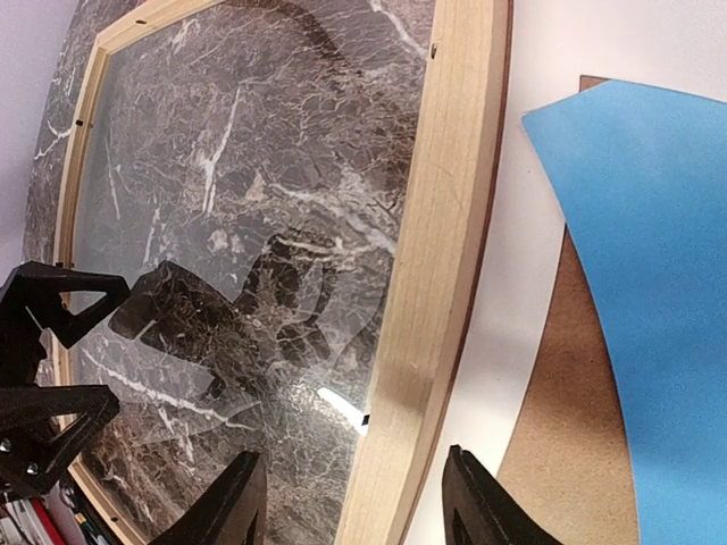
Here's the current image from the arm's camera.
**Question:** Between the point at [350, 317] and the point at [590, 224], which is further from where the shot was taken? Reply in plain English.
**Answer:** Farther: the point at [350, 317]

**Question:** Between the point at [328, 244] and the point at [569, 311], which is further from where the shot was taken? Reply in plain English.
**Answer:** Farther: the point at [328, 244]

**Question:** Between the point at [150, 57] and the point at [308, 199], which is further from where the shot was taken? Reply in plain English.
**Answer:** Farther: the point at [150, 57]

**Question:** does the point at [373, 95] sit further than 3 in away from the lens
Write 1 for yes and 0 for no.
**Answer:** 1

